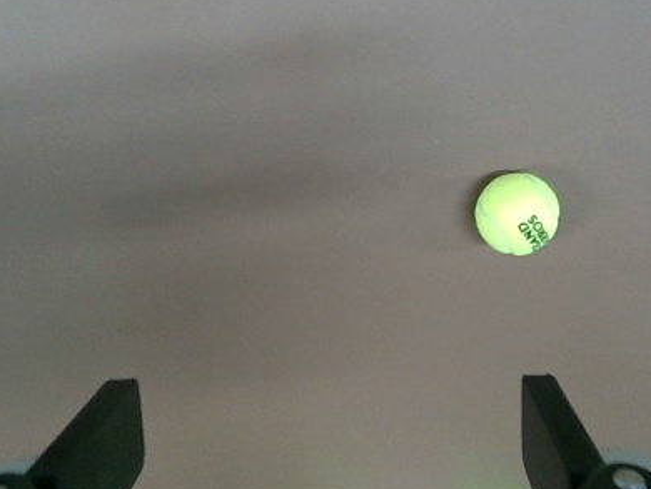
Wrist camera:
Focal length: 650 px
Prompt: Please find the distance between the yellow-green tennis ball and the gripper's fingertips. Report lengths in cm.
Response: Roughly 37.3 cm

